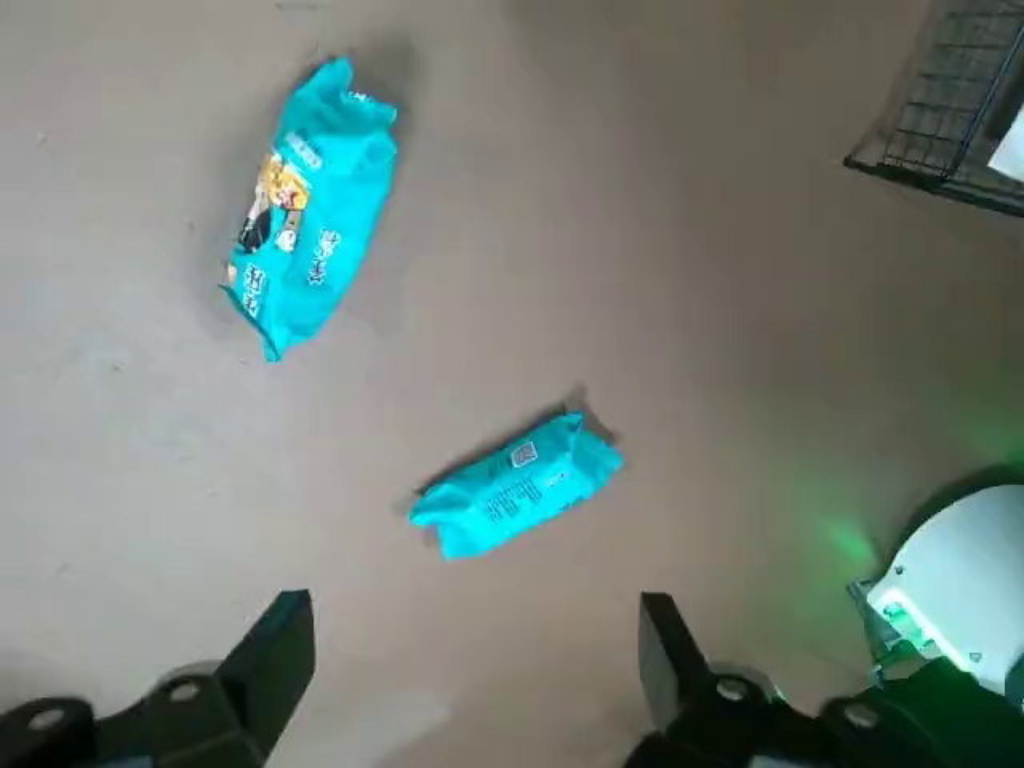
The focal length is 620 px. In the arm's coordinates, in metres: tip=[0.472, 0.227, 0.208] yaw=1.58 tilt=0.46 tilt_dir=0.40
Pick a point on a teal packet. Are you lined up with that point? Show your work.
Teal packet: at (500, 496)
Spot straight below the gripper: (426, 299)
Offset right in the image ~ 0.031 m
Offset up in the image ~ -0.116 m
Image right, in the arm's axes = (cos(yaw), sin(yaw)) = (cos(1.58), sin(1.58)) = (-0.009, 1.000)
Image up, in the arm's axes = (-sin(yaw), cos(yaw)) = (-1.000, -0.009)
Move = offset right * image right + offset up * image up = 0.031 * (-0.009, 1.000) + (-0.116) * (-1.000, -0.009) = (0.116, 0.032) m
Goal = tip + move = (0.472, 0.227) + (0.116, 0.032) = (0.588, 0.259) m
Distance to move = sqrt(0.116**2 + 0.032**2) = 0.120 m
Lined up (within 0.02 m)? 0.120 >= 0.02, so no
